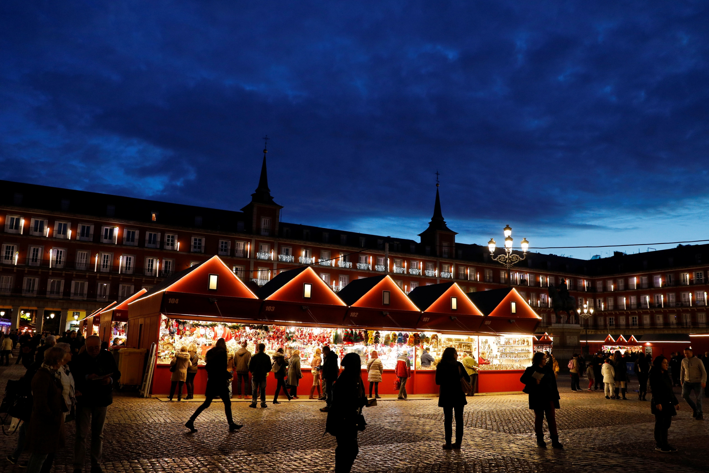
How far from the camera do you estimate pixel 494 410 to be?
55.1ft

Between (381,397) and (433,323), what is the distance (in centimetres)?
404

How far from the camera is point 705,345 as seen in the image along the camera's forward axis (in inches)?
1428

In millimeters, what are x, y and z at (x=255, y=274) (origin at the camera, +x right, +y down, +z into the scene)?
(-11257, 4366, 63440)

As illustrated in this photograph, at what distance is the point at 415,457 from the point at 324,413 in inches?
255

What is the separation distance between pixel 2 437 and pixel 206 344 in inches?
367

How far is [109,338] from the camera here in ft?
93.9

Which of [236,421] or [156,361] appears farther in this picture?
[156,361]

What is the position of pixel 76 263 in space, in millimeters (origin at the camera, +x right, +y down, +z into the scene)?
(-27792, 2669, 55737)

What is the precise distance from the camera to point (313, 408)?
1659 centimetres

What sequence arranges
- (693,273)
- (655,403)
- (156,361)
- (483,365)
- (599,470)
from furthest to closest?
(693,273) → (483,365) → (156,361) → (655,403) → (599,470)

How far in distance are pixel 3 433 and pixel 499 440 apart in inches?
361

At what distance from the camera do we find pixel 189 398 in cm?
1738

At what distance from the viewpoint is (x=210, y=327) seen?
19404 millimetres

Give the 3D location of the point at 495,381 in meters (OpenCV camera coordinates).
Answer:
(6.09, 6.25, 23.94)

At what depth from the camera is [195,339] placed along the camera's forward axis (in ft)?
62.6

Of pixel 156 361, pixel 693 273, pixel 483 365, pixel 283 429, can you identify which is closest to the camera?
pixel 283 429

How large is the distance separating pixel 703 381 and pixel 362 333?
37.4ft

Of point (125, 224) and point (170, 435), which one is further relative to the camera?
point (125, 224)

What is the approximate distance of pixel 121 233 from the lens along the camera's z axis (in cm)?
5811

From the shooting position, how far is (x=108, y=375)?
7776mm

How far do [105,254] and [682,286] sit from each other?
71319 millimetres

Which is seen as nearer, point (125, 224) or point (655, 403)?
point (655, 403)
